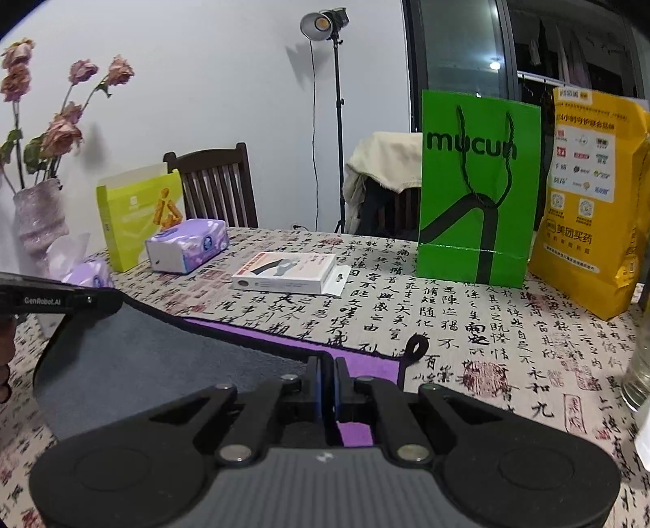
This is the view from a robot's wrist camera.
From where the picture was taken, the counter at 467,325 is about 314 millimeters away.
Comparing how far the surface at 356,354 and the grey-purple towel at 154,358 are from the camera, the nearer is the grey-purple towel at 154,358.
Comparing how far the surface at 181,80 and the surface at 516,156 are from the camera, the farther is the surface at 181,80.
The distance separating the counter at 467,325 and the grey-purple towel at 154,358 is roughly 310 millimeters.
Measured in 3D, the distance from the surface at 356,354 to the surface at 181,80 is 1090 millimeters.
